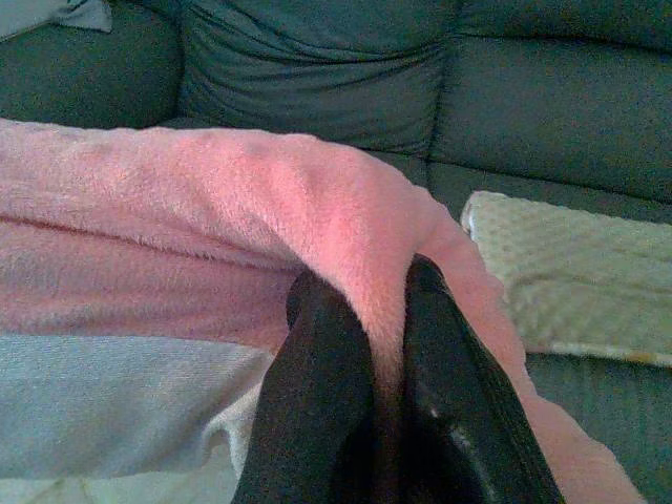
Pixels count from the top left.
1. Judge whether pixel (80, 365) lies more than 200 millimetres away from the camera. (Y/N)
N
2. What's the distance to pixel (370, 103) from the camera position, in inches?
30.4 inches
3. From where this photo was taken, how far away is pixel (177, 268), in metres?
0.098 metres
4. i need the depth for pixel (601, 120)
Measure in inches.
28.8 inches
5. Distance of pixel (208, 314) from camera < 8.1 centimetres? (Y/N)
N
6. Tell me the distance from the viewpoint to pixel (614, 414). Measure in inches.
16.4 inches
